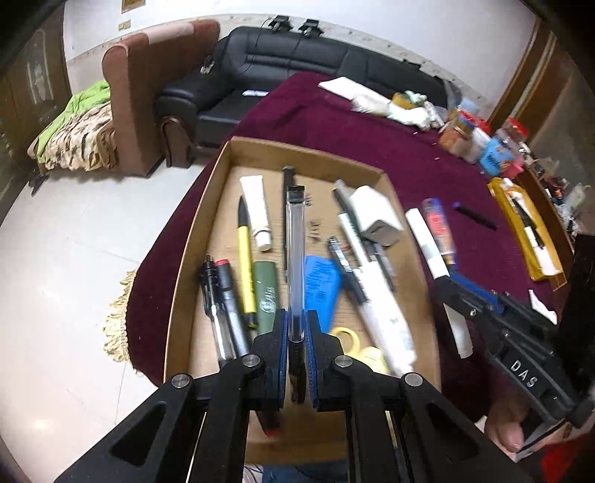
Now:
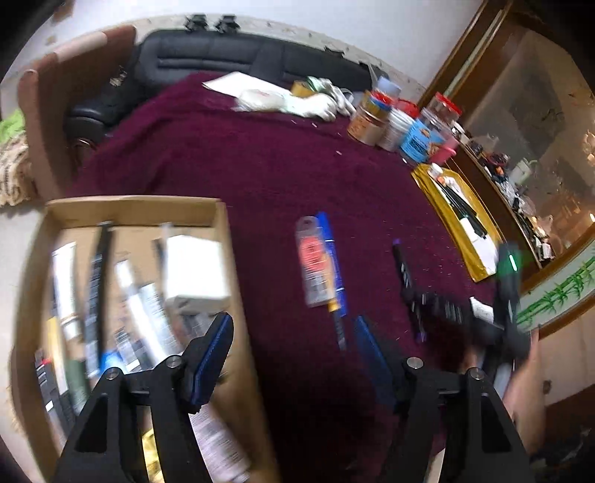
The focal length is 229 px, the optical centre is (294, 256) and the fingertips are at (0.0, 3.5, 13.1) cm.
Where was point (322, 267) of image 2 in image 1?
[444, 232]
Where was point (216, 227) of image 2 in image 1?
[379, 189]
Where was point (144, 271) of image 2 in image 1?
[327, 209]
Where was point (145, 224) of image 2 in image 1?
[320, 177]
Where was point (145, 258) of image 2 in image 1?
[326, 200]
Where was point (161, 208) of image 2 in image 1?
[338, 167]
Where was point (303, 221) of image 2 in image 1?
[427, 201]
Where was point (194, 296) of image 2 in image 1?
[389, 223]
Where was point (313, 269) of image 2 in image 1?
[438, 233]
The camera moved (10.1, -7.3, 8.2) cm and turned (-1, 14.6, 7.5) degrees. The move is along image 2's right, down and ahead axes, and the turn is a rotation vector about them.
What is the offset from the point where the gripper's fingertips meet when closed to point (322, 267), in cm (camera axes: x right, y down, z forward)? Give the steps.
Same point in image 1: (444, 232)
Lens distortion: too large to triangulate
Estimated depth ≈ 24.1 cm
Right of the camera = (x - centre x) · depth / focal length = (322 - 294) · 24.1 / 229 = 2.9 cm
Down from the camera = (y - centre y) · depth / focal length = (267 - 256) · 24.1 / 229 = 1.2 cm
Offset = (right, down, depth) - fingertips = (2.9, 1.2, 24.1) - (0.0, 3.5, 13.1) = (2.9, -2.3, 11.0) cm
Between the fingers? no
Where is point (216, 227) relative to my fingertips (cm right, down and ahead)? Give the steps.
Same point in image 1: (379, 189)
Lens distortion: too large to triangulate
Estimated depth ≈ 21.8 cm
Right of the camera ≈ -7.8 cm
Down from the camera ≈ -2.8 cm
Offset = (right, down, depth) - fingertips = (-7.8, -2.8, 21.8) - (0.0, 3.5, 13.1) = (-7.8, -6.3, 8.7) cm
Between the fingers? no
